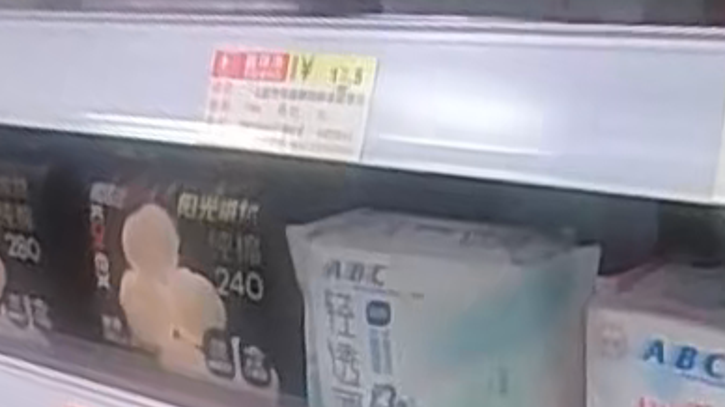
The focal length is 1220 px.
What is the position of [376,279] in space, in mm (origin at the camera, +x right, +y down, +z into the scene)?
(5, 24, 390)

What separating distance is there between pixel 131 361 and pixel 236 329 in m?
0.06

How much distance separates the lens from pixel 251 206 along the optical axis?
42.8 centimetres

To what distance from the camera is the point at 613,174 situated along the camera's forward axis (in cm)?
28.7

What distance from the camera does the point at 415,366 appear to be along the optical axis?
0.39 m

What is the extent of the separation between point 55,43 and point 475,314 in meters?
0.19

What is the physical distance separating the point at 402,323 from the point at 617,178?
124 millimetres

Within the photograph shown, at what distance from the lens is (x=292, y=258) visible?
41.7 centimetres

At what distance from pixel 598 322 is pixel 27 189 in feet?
0.83

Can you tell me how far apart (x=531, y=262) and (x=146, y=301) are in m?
0.17

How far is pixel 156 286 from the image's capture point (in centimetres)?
46.5

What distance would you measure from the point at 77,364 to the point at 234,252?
0.11 meters

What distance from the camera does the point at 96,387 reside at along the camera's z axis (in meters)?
0.49

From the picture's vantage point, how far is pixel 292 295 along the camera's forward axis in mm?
423

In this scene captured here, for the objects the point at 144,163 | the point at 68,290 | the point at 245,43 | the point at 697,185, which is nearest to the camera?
the point at 697,185

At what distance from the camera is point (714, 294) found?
35.5cm

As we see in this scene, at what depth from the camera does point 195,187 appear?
17.46 inches

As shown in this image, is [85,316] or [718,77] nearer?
[718,77]

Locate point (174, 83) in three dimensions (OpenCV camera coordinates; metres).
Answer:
(-0.062, -0.040, 0.400)

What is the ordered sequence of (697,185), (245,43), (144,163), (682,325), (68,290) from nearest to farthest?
(697,185) < (682,325) < (245,43) < (144,163) < (68,290)

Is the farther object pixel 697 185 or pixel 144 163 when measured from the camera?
pixel 144 163

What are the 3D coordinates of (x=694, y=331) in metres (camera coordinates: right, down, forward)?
(0.090, 0.035, 0.330)

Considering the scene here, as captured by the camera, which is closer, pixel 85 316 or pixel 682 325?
pixel 682 325
